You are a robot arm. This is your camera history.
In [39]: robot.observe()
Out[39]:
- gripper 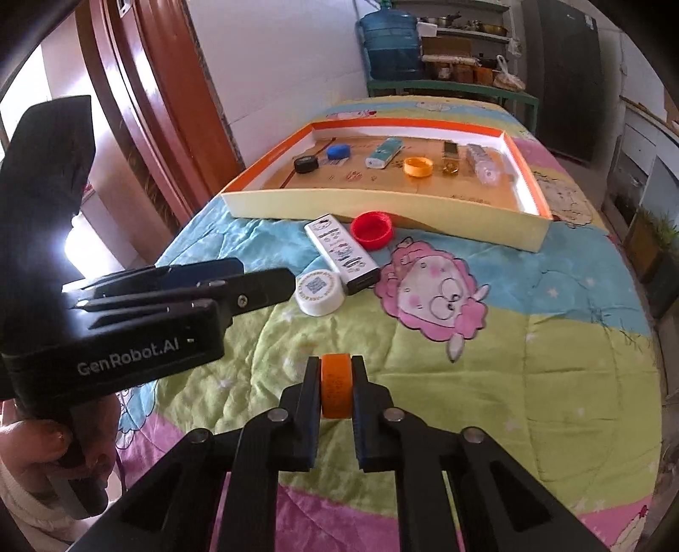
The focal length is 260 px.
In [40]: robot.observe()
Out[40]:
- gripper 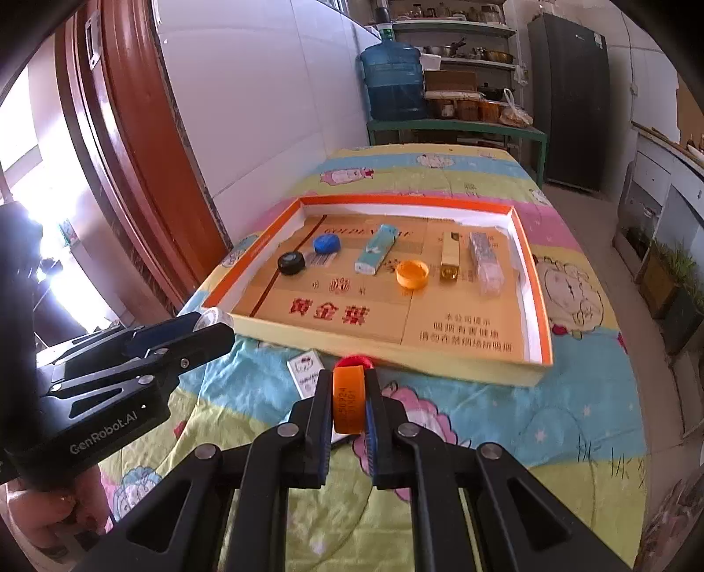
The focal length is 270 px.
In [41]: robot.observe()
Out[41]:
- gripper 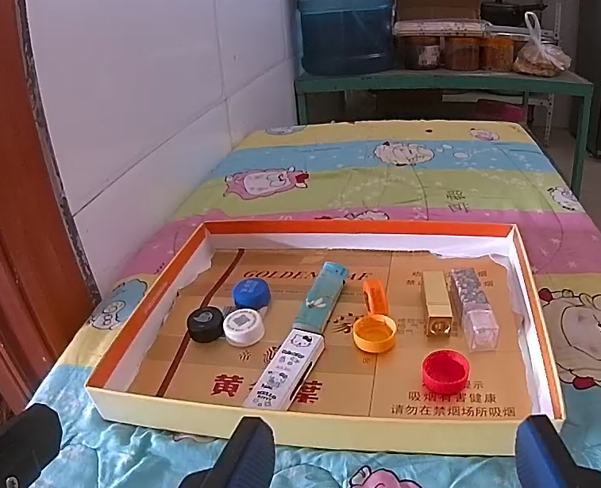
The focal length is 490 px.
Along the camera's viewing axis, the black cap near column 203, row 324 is 14.4 inches out.
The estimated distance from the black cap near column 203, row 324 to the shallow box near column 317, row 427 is 5.6 inches.
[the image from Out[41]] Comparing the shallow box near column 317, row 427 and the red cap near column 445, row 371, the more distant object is the red cap.
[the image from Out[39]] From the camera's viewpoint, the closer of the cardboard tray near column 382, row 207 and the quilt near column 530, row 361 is the quilt.
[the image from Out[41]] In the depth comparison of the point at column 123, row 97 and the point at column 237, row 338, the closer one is the point at column 237, row 338.
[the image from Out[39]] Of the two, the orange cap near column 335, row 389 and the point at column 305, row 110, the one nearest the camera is the orange cap near column 335, row 389.
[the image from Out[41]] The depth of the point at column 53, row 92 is 16.0 inches.
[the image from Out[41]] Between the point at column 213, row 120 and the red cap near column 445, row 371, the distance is 24.1 inches.
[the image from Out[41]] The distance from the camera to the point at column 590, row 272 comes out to 15.2 inches.
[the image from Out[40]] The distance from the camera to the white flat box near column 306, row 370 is 7.8 inches.
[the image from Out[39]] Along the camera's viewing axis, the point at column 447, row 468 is 2.4 inches out.
